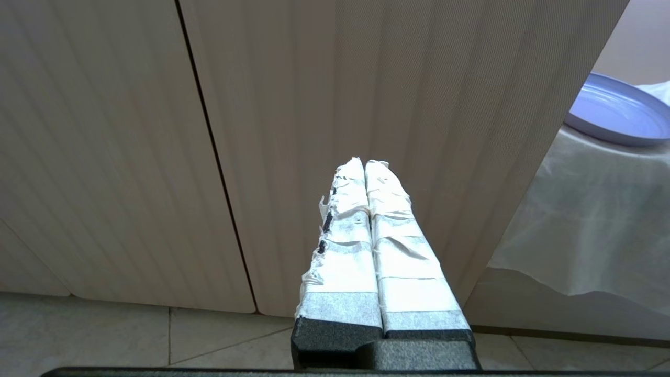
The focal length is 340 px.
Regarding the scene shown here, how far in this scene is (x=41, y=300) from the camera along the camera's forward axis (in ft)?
2.517

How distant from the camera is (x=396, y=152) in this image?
1.407 ft

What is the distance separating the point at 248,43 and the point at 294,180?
185 millimetres

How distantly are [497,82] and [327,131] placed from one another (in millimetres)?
193

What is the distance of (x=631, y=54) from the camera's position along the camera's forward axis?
2.245ft

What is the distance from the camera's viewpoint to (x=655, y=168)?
17.81 inches

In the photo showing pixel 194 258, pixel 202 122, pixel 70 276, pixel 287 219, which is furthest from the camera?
pixel 70 276

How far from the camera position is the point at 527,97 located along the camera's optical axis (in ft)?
1.217

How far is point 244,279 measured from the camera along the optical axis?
0.641m

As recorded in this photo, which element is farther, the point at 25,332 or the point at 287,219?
the point at 25,332

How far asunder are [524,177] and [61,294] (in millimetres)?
890

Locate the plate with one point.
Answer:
(617,113)

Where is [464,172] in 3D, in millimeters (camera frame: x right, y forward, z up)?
(168, 445, 28)

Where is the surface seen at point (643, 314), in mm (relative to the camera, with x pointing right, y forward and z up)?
(588, 651, -230)

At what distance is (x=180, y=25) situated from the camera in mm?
343

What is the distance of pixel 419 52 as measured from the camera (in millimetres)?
346

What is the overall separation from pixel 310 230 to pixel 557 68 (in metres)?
0.376

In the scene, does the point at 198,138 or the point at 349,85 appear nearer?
the point at 349,85
